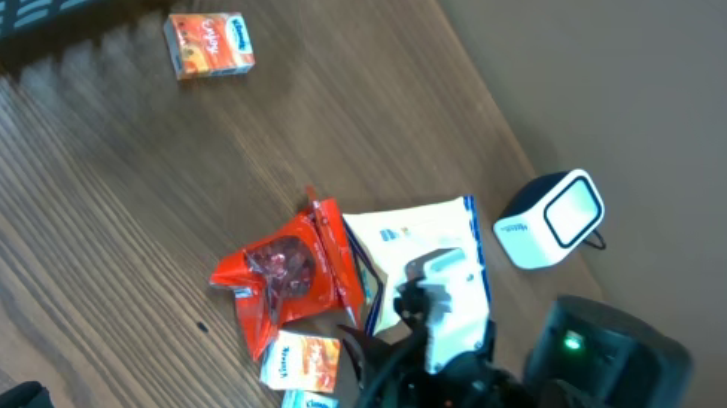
### Teleop here, how wide is the small orange box so I can set the jaws in m? Roughly is fine.
0.08m

### The small orange box is how far from the camera in m? Roughly is fine.
The small orange box sits about 0.44m away.

### Can you measure the white scanner seen at (x=551, y=216) to the small orange box seen at (x=209, y=45) in m? Roughly is fine.
Just about 0.47m.

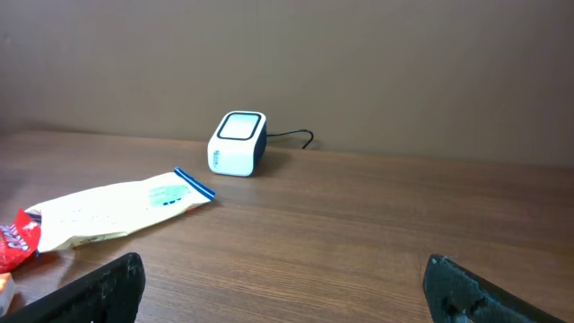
### Teleop here, how wide is the scanner so I can set the jaws in m? Roughly is fine.
0.10m

### The pouch is how far from the camera in m? Roughly is fine.
The pouch sits about 0.39m away.

### Can you measure the scanner seen at (x=239, y=143) to the pouch seen at (x=117, y=211) in m? Roughly is fine.
Just about 0.22m.

